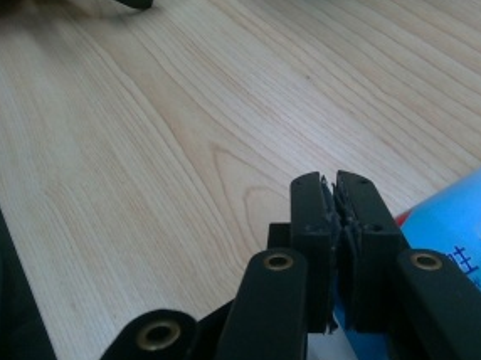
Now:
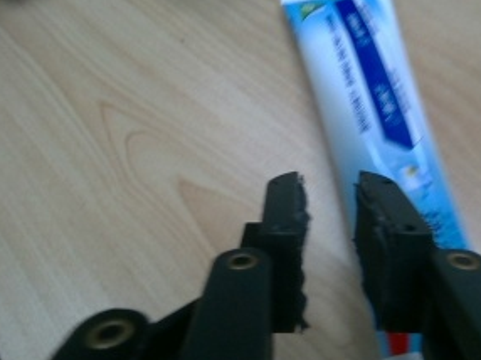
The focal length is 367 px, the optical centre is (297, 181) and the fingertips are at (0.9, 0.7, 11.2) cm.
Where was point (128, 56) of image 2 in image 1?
[245, 92]
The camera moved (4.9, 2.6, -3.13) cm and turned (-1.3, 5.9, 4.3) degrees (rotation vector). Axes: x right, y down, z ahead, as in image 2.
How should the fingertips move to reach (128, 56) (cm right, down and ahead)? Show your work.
In image 1: (245, 92)
Lens distortion: small
Corrected for the turn = (245, 92) rotated by (1.3, -5.9, -4.3) degrees = (198, 87)
Disparity in x = 198 - 128 = 70 px
Pixels from centre = 198 - 297 = -99 px
Depth = (focal length * move right - pixels from centre * move ahead) / disparity = (367 * 4.9 - (-99) * (-3.13)) / 70 = (1798.3 - 309.87) / 70 = 1488.43 / 70 = 21.3 cm
Right of the camera = (x - centre x) * depth / focal length = (128 - 297) * 21.3 / 367 = -9.8 cm
Down from the camera = (y - centre y) * depth / focal length = (56 - 181) * 21.3 / 367 = -7.3 cm
From the fingertips = (right, down, depth) - fingertips = (-9.8, -7.3, 21.3) - (0.9, 0.7, 11.2) = (-10.7, -8.0, 10.1) cm
Between the fingers? no
